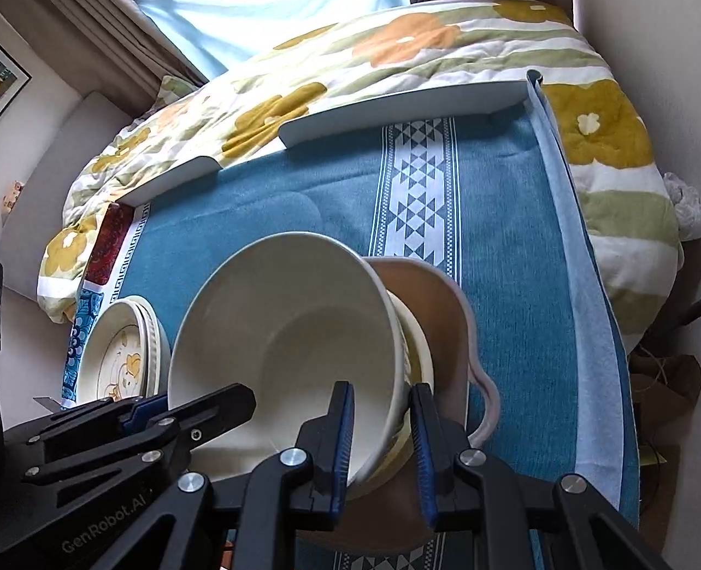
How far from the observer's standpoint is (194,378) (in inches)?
5.48

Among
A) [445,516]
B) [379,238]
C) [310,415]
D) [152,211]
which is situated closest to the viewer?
[445,516]

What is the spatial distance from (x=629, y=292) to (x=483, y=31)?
2.293ft

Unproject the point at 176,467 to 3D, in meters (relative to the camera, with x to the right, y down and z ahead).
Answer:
(-0.049, 0.048, 0.074)

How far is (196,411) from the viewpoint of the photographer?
4.07 inches

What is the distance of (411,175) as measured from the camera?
0.892ft

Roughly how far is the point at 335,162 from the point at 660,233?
424 millimetres

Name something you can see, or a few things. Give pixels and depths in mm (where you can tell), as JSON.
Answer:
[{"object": "cream bowl", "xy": [416, 357]}, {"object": "tan dish", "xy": [443, 307], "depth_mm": 151}]

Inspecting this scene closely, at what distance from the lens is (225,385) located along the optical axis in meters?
0.149

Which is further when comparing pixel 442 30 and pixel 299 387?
pixel 442 30

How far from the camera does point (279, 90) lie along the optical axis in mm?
819

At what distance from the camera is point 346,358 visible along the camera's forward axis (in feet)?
0.496

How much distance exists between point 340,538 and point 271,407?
72 mm

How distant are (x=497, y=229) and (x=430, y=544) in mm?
213

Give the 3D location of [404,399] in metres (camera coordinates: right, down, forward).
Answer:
(0.016, 0.034, 0.096)

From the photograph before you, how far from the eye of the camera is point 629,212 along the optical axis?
32.9 centimetres

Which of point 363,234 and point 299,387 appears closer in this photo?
point 299,387

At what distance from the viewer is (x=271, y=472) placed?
67 mm
